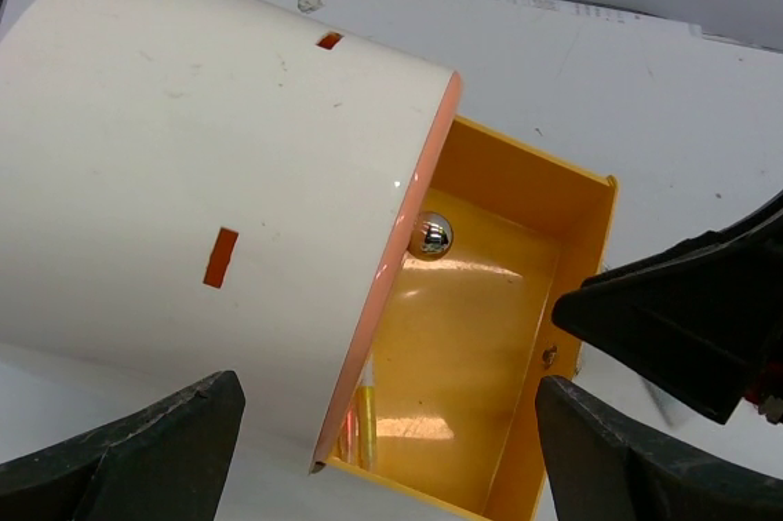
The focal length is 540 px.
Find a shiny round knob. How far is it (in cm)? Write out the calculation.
Pixel: (433, 233)
Edge pixels: (423, 260), (440, 216)
Apparent size = sqrt((440 - 423)^2 + (260 - 216)^2) = 47 px
Real size: about 2.1 cm
Depth = focal length * real size / apparent size = 540 * 2.1 / 47 = 24.1 cm
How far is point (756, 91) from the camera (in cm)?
62.8
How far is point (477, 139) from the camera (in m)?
0.331
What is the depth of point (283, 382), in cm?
21.1
